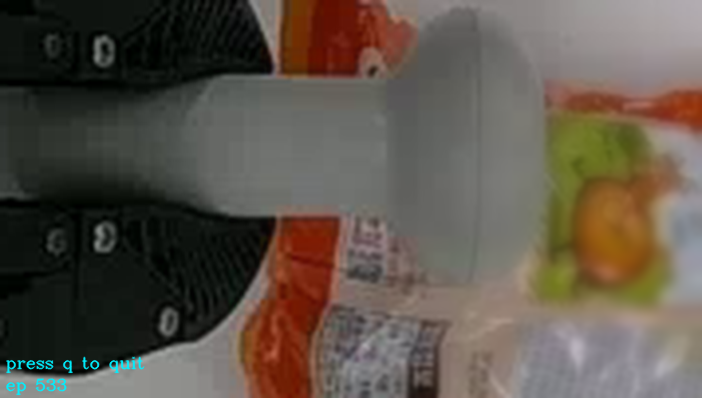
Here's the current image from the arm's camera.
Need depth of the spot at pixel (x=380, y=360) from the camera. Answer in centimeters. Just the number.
27.0
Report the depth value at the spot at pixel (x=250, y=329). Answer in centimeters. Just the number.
29.9
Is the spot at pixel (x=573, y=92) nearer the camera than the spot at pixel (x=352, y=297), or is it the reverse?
spot at pixel (x=352, y=297)
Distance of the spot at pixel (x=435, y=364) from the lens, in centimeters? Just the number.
27.2
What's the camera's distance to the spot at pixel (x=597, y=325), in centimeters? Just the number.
27.8
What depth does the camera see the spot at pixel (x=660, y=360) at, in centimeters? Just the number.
28.7
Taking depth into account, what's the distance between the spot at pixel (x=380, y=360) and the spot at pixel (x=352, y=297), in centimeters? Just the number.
2.1
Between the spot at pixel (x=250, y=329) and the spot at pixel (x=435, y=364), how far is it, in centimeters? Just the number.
6.5
